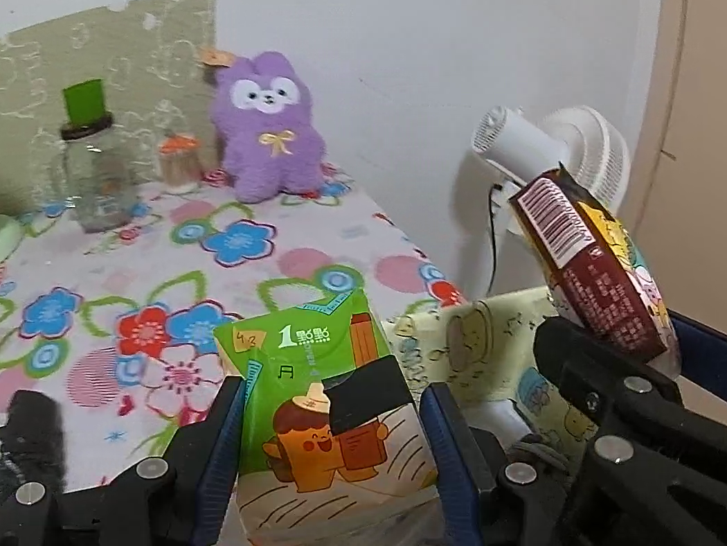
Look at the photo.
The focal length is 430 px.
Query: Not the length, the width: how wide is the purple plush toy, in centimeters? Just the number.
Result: 12.0
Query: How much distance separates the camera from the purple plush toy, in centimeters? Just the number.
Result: 51.0
